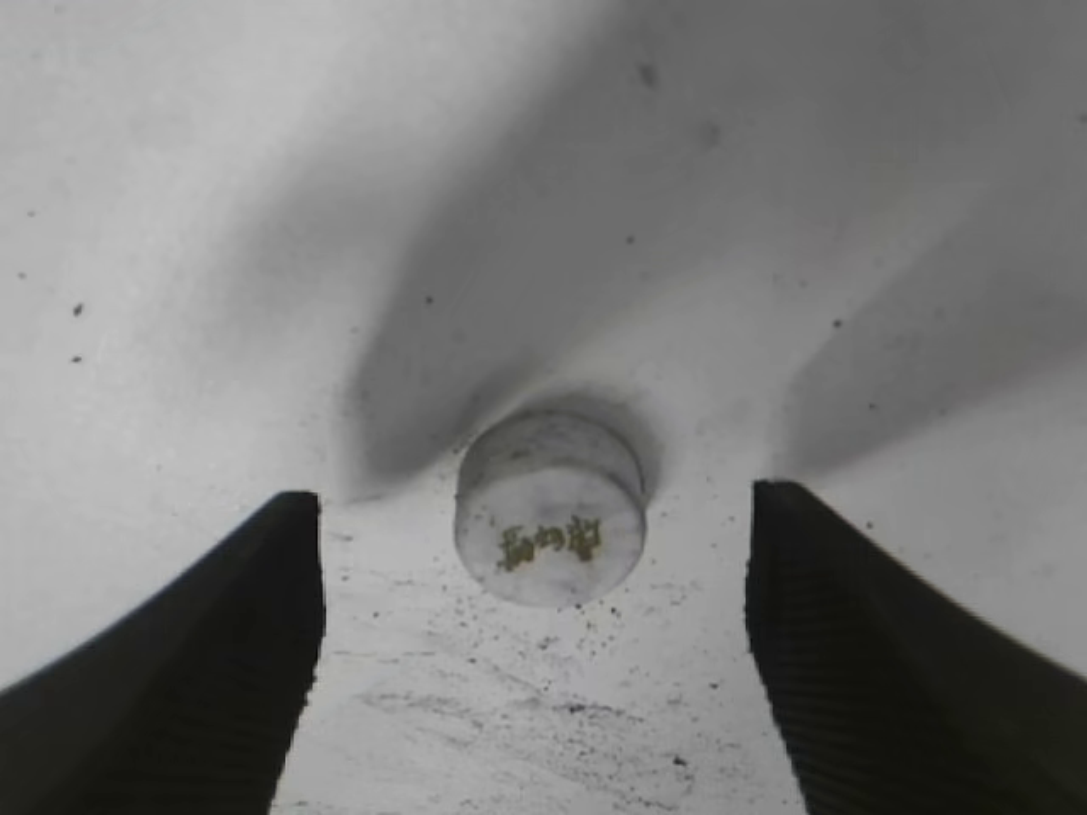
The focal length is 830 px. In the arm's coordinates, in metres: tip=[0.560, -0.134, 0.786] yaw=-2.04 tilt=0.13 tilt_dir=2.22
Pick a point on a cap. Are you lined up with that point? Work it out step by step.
Cap: pixel (549, 508)
Going straight down, the gripper lands at: (539, 549)
Offset right in the image ≈ 0.002 m
Offset up in the image ≈ 0.008 m
Image right, in the arm's axes = (cos(yaw), sin(yaw)) = (cos(-2.04), sin(-2.04)) = (-0.452, -0.892)
Image up, in the arm's axes = (-sin(yaw), cos(yaw)) = (0.892, -0.452)
Move = offset right × image right + offset up × image up = 0.002 × (-0.452, -0.892) + 0.008 × (0.892, -0.452) = (0.006, -0.005) m
Goal = tip + move = (0.560, -0.134) + (0.006, -0.005) = (0.566, -0.139) m
Length of the move = √(0.006² + (-0.005)²) = 0.008 m
Lined up (within 0.02 m)? 0.008 < 0.02, so yes
